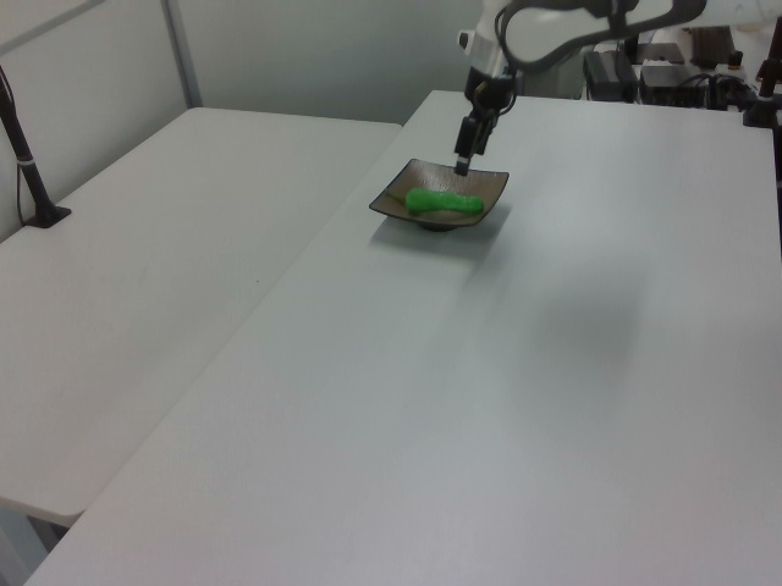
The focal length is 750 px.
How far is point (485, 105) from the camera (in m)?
1.15
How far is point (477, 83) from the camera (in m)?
1.14
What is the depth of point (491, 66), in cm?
111.0
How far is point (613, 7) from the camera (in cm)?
90.8
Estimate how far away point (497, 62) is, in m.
1.10
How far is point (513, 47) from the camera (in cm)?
98.1
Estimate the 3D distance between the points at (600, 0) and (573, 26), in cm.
4.3
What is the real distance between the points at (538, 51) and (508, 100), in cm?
19.6
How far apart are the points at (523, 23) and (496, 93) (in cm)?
18.4
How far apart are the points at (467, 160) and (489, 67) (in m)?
0.15
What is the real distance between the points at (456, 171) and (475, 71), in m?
0.16
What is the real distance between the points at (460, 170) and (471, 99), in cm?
11.4
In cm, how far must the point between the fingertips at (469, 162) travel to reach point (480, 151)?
4.4
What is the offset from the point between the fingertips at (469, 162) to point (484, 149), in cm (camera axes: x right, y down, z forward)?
2.8, -2.7, 2.4
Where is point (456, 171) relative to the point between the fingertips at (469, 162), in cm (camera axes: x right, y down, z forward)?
-2.6, 2.1, -4.3
